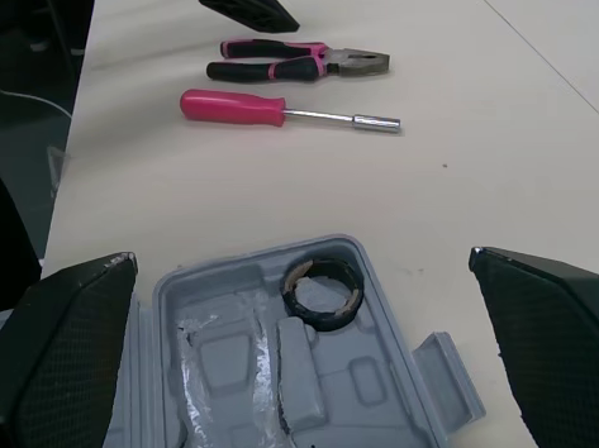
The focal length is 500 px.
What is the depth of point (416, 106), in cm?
38.8
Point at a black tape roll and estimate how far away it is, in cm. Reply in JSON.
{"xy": [336, 268], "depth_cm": 27.6}
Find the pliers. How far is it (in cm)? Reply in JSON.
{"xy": [308, 62], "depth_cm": 41.9}
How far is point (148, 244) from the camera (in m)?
0.354
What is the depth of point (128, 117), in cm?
46.3
